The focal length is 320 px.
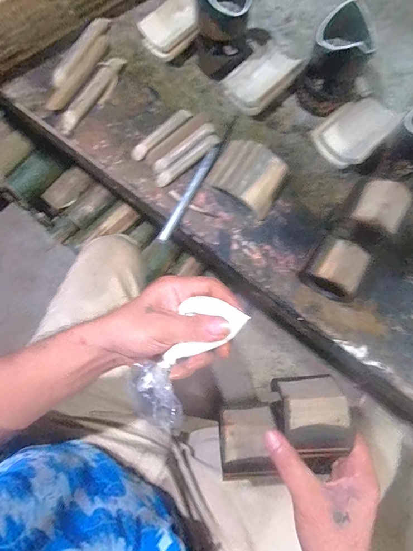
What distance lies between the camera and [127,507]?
30.9 centimetres

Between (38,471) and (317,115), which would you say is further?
(317,115)

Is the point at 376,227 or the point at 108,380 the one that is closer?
the point at 376,227

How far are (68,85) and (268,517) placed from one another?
2.282ft

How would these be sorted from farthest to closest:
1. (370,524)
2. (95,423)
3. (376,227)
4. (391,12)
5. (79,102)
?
(391,12), (79,102), (95,423), (376,227), (370,524)

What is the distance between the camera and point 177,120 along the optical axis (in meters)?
0.494

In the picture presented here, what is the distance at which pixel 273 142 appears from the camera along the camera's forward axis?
49.9cm

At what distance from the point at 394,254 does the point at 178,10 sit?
53.5 cm

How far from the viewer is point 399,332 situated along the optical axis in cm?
44.0

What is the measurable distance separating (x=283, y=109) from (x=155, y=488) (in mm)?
589

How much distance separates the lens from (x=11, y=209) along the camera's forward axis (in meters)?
1.003

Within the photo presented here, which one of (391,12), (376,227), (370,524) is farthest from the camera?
(391,12)

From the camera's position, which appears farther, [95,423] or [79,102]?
[79,102]

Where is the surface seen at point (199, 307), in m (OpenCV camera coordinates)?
(-0.006, 0.030, 0.291)

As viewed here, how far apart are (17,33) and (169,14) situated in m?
0.245

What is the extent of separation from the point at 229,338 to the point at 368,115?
429 mm

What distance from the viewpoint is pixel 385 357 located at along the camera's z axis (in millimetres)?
431

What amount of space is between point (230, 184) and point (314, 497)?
370 millimetres

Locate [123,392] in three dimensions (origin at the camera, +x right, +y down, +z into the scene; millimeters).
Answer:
(-124, 174, 472)

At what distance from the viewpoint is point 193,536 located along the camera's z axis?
0.389m

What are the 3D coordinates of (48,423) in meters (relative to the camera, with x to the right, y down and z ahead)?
(-0.204, 0.191, 0.407)

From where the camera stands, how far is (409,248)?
46.1cm

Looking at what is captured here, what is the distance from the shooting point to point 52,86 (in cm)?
50.9
